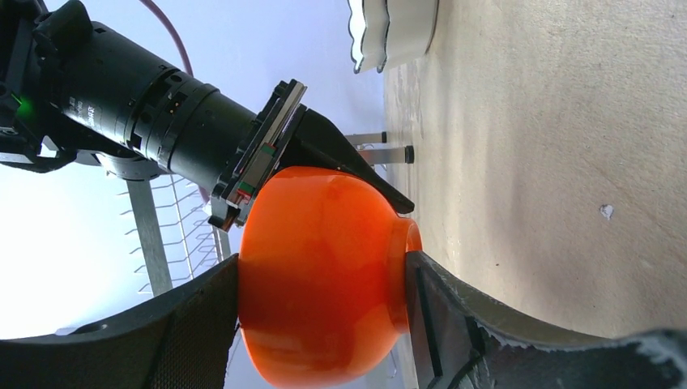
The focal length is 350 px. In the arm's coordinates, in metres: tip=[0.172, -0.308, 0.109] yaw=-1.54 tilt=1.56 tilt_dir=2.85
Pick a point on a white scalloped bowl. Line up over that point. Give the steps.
White scalloped bowl: pixel (392, 24)
Spot straight below the gripper: (559, 248)
Error right in the picture ≈ -0.078 m
Error up in the picture ≈ -0.201 m, after correcting for the viewing angle (in raw pixels, the point is above the landing spot)
Picture right, in the arm's axes = (cos(yaw), sin(yaw)) = (cos(-1.54), sin(-1.54)) = (0.031, -1.000)
Picture up, in the arm's axes = (-sin(yaw), cos(yaw)) = (1.000, 0.031)
Move = error right × picture right + error up × picture up = -0.078 × (0.031, -1.000) + (-0.201) × (1.000, 0.031) = (-0.203, 0.072) m
Target = tip + move = (0.172, -0.308) + (-0.203, 0.072) = (-0.031, -0.236) m
Distance to move = √((-0.203)² + 0.072²) = 0.215 m
Lined up already (within 0.02 m)? 0.215 ≥ 0.02, so no
